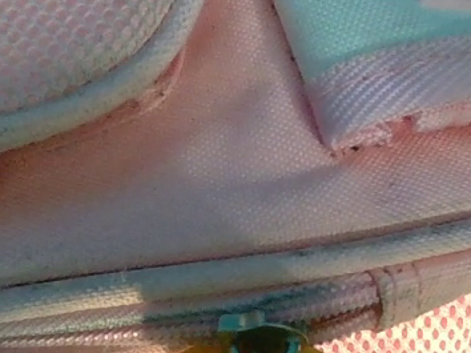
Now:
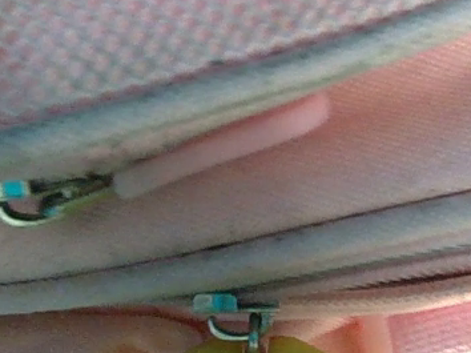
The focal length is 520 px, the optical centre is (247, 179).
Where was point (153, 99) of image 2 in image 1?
out of view
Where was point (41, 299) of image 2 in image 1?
out of view
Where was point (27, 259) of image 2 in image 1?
out of view
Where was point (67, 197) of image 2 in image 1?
out of view
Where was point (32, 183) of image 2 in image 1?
out of view
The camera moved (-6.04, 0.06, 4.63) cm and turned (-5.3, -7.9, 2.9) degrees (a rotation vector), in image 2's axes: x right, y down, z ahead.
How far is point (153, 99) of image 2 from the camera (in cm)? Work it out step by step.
Same point in image 1: out of view, so can't triangulate
Depth ≈ 6.2 cm
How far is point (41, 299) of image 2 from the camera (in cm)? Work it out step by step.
Same point in image 1: out of view, so can't triangulate
Depth ≈ 8.5 cm
